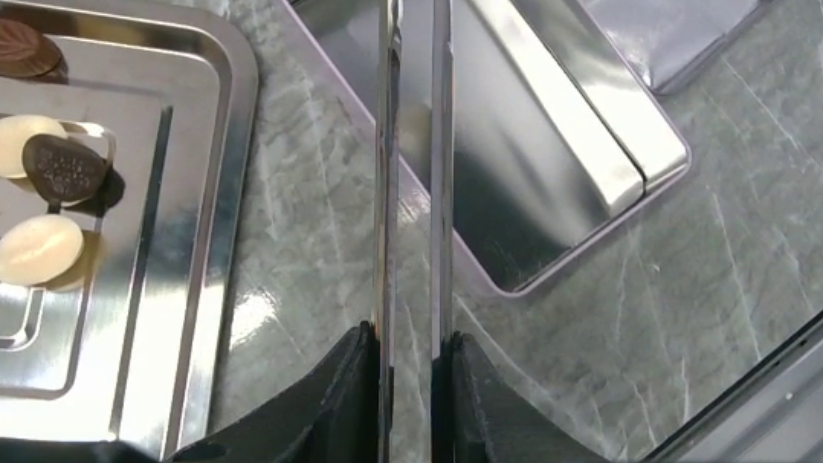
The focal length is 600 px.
Operator: Which vertical edge of the frame is not the closest one to the tray seen at (100,353), left or right?
Robot: Right.
Operator: Suppose the planner mirrors the frame horizontally. Which side, right or left, holds the tray seen at (100,353)?
Robot: Right.
